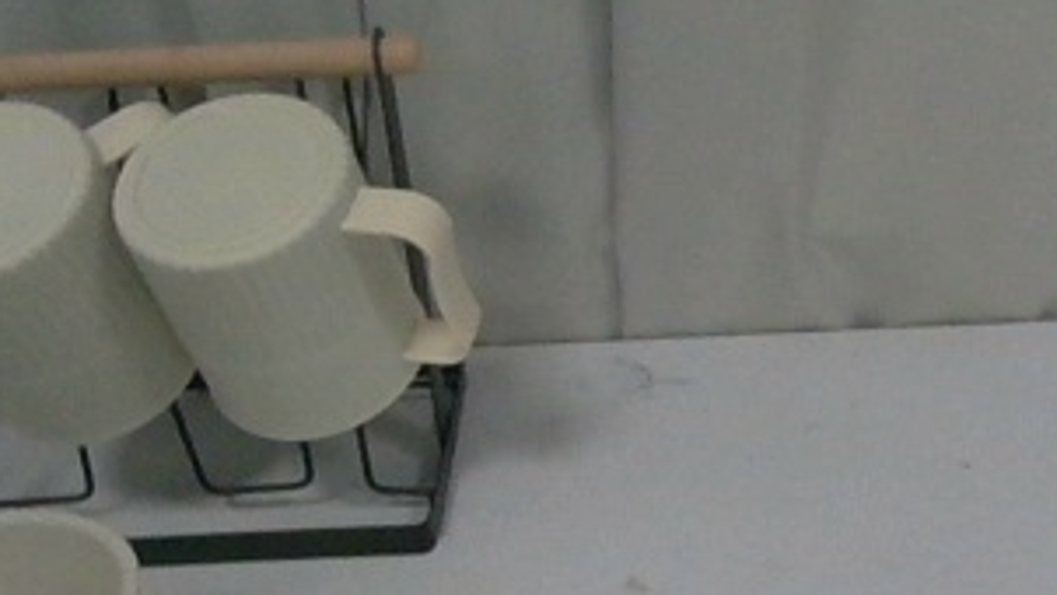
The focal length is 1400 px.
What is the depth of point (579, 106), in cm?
56.1
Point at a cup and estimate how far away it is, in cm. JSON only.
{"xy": [271, 257], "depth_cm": 41.9}
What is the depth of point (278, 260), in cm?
42.2
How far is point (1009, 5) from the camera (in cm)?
54.7
